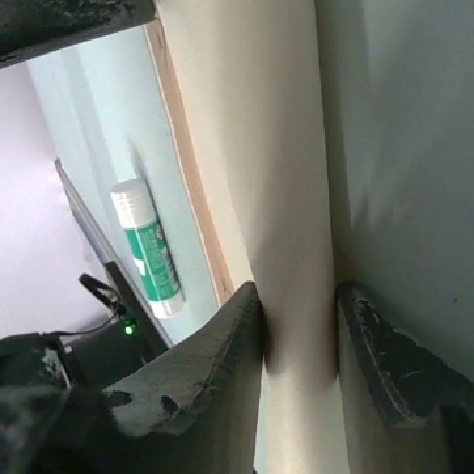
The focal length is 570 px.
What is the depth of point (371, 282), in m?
0.138
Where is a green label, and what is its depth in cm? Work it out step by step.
Pixel: (147, 237)
Opposite edges: (142, 226), (165, 299)
Size in pixels = √((165 − 142)² + (299 − 226)²) = 77 px
True size ≈ 4.5 cm
Depth = focal length × true size ÷ size in pixels = 570 × 4.5 ÷ 77 = 33.3 cm
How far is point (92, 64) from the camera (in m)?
0.316
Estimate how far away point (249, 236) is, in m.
0.129
